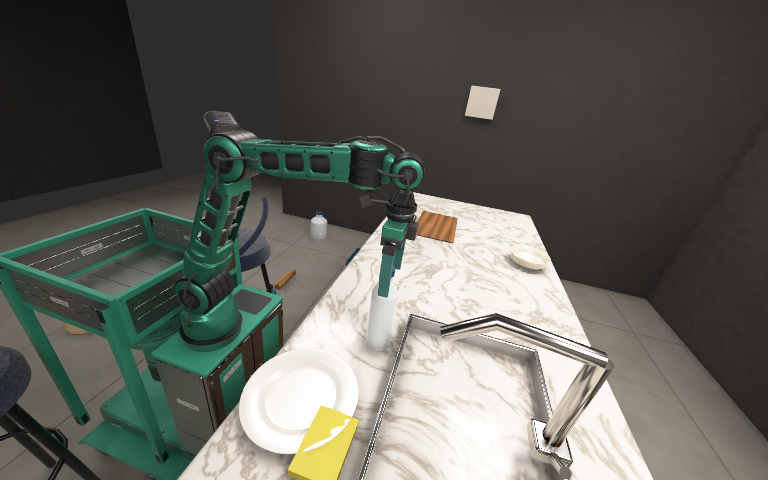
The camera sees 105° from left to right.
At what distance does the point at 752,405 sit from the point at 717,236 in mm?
1246

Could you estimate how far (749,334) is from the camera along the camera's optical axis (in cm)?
197.2

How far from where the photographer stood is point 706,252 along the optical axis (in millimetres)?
2437

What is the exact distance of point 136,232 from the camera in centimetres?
124.2

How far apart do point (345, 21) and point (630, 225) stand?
326.7cm

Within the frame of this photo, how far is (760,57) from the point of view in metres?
2.093

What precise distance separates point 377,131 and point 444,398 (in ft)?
9.127

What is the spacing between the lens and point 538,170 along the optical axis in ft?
9.120

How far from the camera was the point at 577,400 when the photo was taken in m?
0.513

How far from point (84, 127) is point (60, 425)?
4002 mm

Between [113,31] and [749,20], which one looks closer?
[749,20]

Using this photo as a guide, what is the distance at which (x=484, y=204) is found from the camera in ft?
10.001

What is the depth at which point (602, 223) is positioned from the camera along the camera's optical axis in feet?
9.232

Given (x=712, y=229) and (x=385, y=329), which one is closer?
(x=385, y=329)

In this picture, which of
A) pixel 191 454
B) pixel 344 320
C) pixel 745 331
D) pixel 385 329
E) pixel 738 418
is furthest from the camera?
pixel 745 331

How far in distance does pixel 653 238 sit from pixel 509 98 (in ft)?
6.171

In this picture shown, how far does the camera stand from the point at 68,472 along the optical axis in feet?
4.036

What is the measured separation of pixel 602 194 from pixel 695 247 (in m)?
0.859

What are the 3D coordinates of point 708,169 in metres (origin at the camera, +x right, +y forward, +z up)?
(2.683, 2.428, 0.583)

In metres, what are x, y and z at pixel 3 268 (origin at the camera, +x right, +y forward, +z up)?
(-1.114, 0.860, -0.083)

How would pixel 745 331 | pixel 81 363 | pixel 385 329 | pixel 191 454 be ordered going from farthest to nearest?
pixel 745 331 → pixel 81 363 → pixel 191 454 → pixel 385 329

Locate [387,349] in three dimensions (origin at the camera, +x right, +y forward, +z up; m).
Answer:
(0.010, 0.838, -0.312)
